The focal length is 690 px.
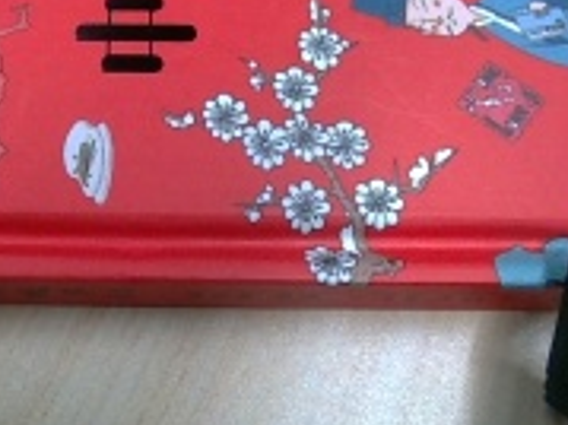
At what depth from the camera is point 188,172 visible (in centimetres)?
9.1

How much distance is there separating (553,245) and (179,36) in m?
0.058

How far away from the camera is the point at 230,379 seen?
3.83 inches

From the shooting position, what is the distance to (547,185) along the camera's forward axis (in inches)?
3.92

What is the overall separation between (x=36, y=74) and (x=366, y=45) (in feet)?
0.157

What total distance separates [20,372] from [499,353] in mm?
66

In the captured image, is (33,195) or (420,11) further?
(420,11)

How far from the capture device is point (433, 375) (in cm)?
10.3

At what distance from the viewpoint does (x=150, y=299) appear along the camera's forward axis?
0.299ft

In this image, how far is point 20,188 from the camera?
86 millimetres

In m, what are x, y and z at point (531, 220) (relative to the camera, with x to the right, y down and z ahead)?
(0.031, 0.001, 0.097)

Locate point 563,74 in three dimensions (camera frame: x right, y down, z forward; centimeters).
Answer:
(3.9, -2.0, 10.7)

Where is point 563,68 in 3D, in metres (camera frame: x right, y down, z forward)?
(0.039, -0.021, 0.108)

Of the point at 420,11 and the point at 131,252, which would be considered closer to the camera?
the point at 131,252

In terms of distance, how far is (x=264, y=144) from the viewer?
0.095 metres

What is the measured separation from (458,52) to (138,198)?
5.1 cm

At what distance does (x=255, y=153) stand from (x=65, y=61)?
1.19 inches

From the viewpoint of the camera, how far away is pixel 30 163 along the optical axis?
0.088 metres

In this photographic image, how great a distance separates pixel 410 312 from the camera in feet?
0.323
